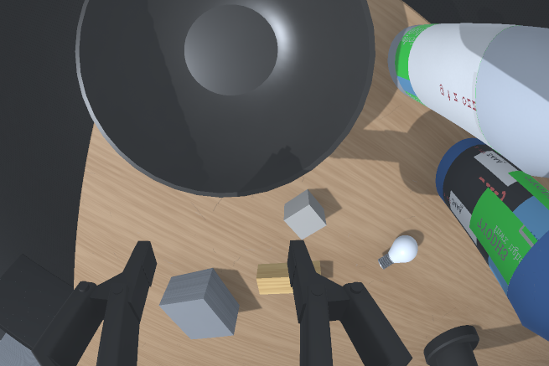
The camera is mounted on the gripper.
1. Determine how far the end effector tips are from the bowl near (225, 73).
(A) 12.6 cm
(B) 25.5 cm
(A) 12.6 cm
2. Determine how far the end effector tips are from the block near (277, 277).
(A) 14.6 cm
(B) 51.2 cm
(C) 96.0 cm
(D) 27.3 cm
(A) 14.6 cm
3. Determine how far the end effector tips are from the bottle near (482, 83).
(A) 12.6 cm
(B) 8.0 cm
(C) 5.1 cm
(A) 12.6 cm
